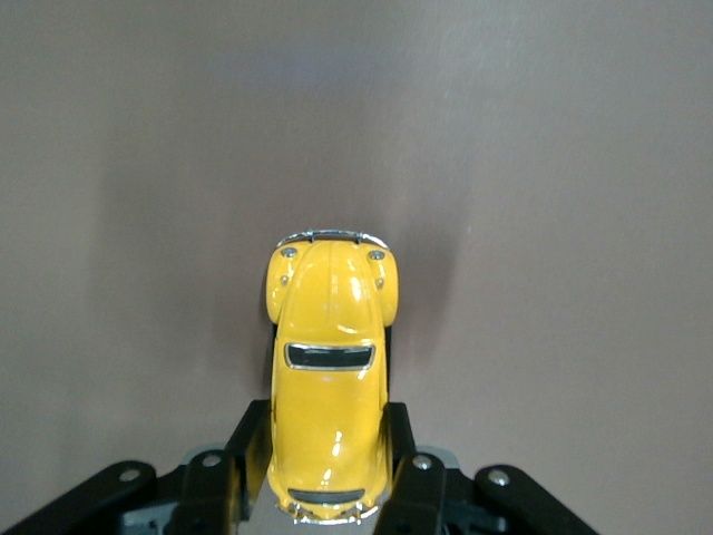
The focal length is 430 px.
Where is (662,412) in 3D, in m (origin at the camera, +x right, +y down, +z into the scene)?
(0.130, 0.062, 0.183)

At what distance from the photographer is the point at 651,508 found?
0.187 meters

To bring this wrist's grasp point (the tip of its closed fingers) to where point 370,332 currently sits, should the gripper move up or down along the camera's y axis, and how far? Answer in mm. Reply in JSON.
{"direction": "up", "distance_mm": 38}

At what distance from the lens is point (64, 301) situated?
168 mm

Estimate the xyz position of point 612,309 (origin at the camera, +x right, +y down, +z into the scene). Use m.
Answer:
(0.105, 0.017, 0.178)

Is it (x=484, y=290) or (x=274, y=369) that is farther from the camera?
(x=484, y=290)

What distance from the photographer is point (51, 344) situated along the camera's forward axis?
6.68 inches

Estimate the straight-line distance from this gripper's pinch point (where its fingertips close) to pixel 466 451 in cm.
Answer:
6.1

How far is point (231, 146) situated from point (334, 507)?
0.445ft

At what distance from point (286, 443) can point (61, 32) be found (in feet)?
0.560

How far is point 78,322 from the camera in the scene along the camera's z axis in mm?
169

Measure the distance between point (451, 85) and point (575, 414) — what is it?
14.5 cm

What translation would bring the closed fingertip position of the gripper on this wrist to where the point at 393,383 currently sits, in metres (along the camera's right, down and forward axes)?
(0.025, -0.013, 0.013)

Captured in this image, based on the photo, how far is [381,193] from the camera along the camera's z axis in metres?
0.169

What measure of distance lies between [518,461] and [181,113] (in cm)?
19.7

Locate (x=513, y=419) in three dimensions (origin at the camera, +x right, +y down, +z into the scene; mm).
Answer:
(65, 63, 180)

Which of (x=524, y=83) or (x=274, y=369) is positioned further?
(x=524, y=83)

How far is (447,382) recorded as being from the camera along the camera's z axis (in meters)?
0.178

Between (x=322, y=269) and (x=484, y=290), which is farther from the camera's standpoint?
(x=484, y=290)

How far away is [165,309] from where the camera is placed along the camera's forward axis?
0.558ft

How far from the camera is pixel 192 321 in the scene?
0.171 m

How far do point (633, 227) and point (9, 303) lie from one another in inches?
9.90

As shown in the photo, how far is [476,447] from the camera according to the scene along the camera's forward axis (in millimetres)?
181

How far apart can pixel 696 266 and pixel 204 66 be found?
0.702 feet

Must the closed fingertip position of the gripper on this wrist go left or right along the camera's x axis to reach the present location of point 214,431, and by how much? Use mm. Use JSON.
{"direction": "left", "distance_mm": 48}
